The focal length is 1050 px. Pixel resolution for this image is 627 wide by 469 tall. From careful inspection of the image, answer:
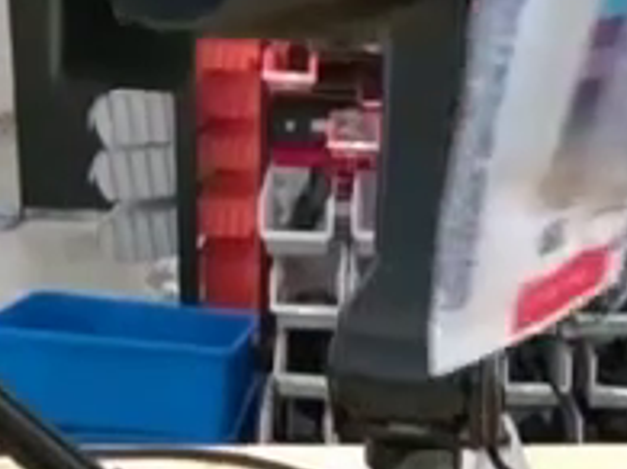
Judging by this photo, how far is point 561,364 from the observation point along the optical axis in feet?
7.264

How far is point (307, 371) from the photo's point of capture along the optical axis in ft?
7.375

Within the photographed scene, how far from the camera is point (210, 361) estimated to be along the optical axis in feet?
7.032

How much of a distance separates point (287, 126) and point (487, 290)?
6.980 feet

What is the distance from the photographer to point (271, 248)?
2.216 metres

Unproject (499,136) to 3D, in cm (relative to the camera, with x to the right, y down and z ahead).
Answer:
(2.2, -1.1, 12.1)

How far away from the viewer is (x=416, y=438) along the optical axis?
0.573m

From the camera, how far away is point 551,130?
123 millimetres

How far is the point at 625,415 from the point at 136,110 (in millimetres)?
1377

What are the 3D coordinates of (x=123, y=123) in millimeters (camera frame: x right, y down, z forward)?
(-442, -263, 2658)

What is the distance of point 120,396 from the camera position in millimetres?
2181

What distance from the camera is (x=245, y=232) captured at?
251.8 cm

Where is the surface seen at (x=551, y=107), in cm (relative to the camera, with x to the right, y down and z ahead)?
(2.8, -1.5, 12.1)

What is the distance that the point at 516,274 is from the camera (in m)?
0.135
